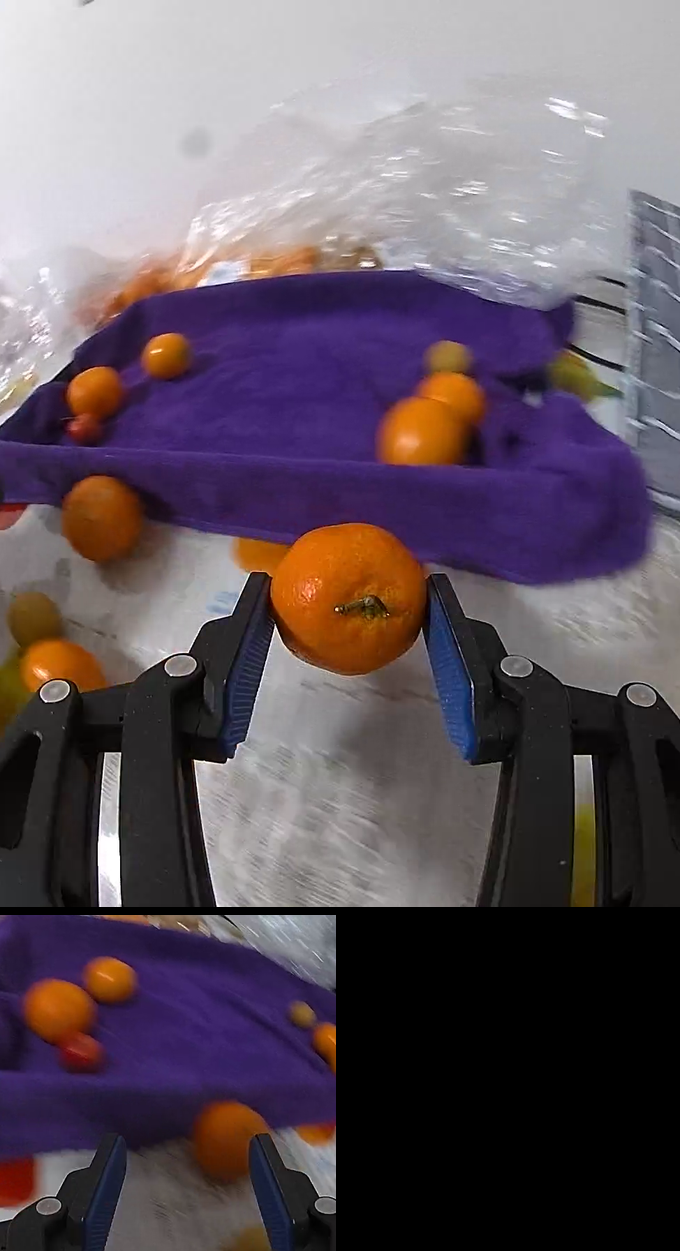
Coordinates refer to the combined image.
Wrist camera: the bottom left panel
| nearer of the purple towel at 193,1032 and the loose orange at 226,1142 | The loose orange. |
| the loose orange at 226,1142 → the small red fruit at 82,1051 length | 0.09 metres. |
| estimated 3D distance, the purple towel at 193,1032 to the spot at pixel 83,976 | 0.10 metres. |
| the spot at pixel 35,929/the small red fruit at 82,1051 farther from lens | The spot at pixel 35,929. |
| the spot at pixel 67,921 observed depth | 0.27 metres. |
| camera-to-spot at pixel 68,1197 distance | 0.08 metres. |
